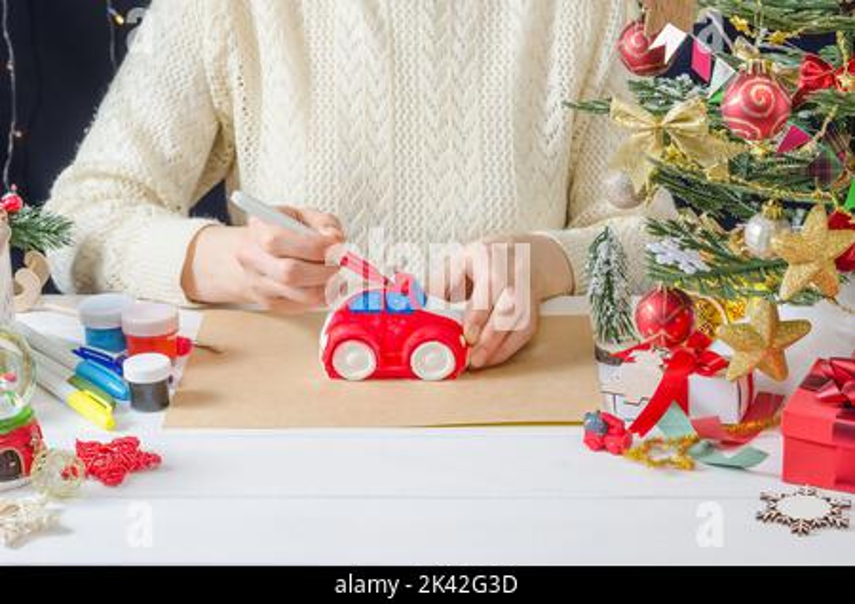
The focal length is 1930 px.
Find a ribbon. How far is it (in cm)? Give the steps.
Location: (665, 132)
Opposite edges: (629, 137), (740, 147)
Size in the image = √((740 - 629)² + (147 - 137)²) = 111 px
True size ≈ 7.3 cm
Depth = focal length × true size / size in the image = 1930 × 7.3 / 111 = 126.9 cm
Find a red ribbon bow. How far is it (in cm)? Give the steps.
Location: (675, 377)
Opposite edges: (629, 430), (711, 340)
Size in the image = √((711 - 629)² + (430 - 340)²) = 122 px
True size ≈ 8.5 cm
Depth = focal length × true size / size in the image = 1930 × 8.5 / 122 = 134.5 cm
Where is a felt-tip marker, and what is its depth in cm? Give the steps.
Location: (304, 230)
Opposite edges: (232, 194), (390, 283)
Size in the image = √((390 - 232)² + (283 - 194)²) = 181 px
True size ≈ 13.6 cm
Depth = focal length × true size / size in the image = 1930 × 13.6 / 181 = 145.0 cm
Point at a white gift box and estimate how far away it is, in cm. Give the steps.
Location: (646, 380)
Opposite edges: (601, 382), (751, 399)
Size in the image = √((751 - 601)² + (399 - 382)²) = 151 px
True size ≈ 10.8 cm
Depth = focal length × true size / size in the image = 1930 × 10.8 / 151 = 138.0 cm
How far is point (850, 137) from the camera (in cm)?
129.2
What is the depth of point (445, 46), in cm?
175.9
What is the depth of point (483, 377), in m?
1.441
